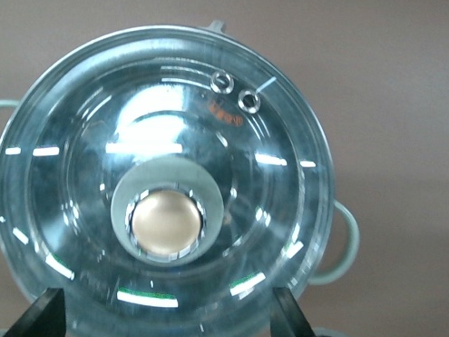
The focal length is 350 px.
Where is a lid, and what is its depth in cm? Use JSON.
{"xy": [79, 168], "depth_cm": 30.0}
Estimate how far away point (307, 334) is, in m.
0.114
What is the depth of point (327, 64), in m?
0.383
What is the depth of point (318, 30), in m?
0.379
